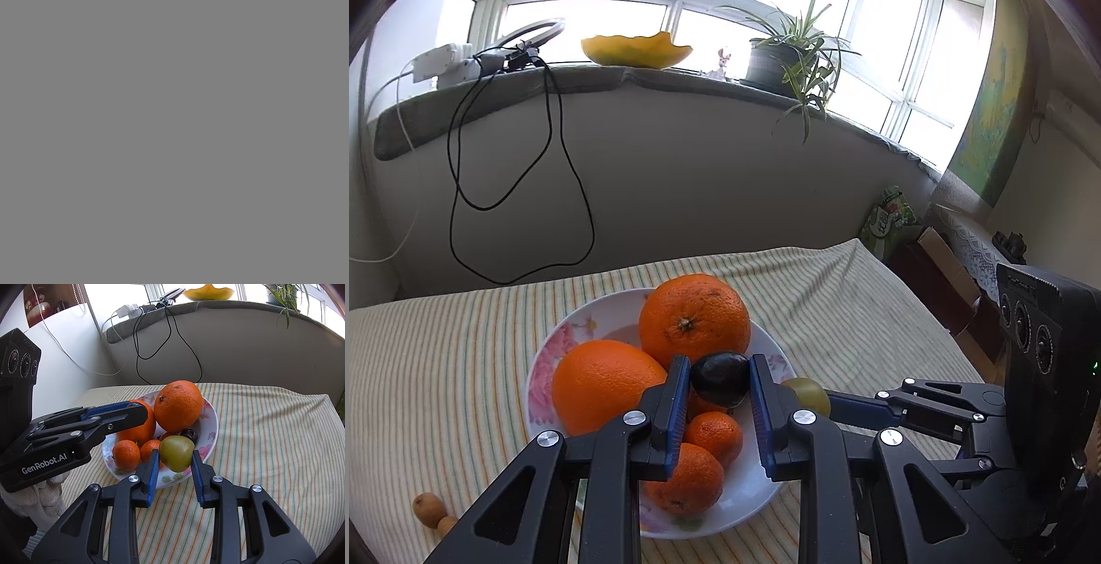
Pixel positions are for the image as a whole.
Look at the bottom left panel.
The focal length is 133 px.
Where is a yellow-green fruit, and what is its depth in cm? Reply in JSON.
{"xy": [176, 453], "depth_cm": 10.4}
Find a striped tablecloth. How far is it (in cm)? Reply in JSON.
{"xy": [269, 445], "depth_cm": 15.2}
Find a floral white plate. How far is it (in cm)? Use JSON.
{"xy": [212, 422], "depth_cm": 16.9}
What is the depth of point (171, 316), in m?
0.34
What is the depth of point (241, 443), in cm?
16.8
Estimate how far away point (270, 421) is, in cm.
17.5
